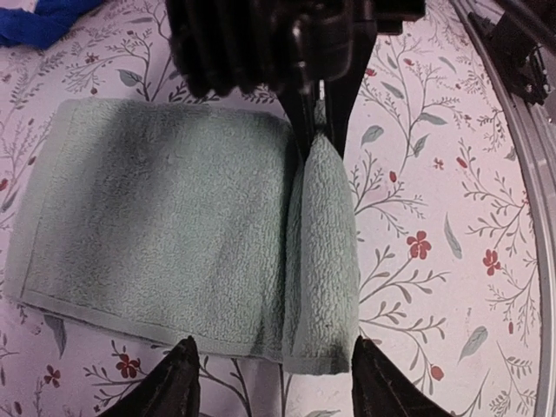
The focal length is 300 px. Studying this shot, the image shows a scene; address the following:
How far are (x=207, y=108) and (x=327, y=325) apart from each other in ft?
0.51

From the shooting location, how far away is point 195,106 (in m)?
0.19

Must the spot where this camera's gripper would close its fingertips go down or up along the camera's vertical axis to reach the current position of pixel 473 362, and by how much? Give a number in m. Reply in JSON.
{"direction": "down", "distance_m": 0.045}

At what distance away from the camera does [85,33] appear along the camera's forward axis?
0.23 m

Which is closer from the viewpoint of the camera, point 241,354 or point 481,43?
point 241,354

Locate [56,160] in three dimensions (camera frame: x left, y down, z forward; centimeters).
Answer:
(15.2, -3.1, 16.7)

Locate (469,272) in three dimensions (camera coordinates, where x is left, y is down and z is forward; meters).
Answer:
(-0.125, 0.044, 0.160)

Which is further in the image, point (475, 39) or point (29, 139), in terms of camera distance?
point (475, 39)

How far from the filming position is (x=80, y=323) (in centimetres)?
12.7

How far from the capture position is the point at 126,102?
19.0 centimetres

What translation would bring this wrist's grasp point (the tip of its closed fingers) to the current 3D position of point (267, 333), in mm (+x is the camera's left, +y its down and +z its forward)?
(4, 11, 41)

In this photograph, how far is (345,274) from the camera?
0.368ft

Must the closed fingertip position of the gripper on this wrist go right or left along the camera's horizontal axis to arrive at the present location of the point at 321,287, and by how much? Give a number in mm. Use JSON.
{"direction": "right", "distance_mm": 17}

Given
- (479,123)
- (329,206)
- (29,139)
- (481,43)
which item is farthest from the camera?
(481,43)

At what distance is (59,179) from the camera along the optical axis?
0.528 ft

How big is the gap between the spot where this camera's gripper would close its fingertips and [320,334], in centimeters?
1.7

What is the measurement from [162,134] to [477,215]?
8.82 inches

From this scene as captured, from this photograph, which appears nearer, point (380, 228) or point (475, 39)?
point (380, 228)

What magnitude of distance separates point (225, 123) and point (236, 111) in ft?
0.04

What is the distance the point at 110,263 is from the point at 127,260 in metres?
0.01

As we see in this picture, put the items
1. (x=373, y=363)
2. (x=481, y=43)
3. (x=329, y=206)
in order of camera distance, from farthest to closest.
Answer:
(x=481, y=43) → (x=329, y=206) → (x=373, y=363)

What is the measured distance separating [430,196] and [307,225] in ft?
0.35

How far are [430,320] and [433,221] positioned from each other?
64 millimetres

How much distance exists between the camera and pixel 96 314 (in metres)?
0.13

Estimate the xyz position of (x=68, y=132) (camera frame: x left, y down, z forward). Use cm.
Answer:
(15.2, -5.3, 17.7)

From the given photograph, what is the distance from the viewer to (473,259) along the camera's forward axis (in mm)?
164

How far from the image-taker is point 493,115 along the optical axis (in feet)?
0.76
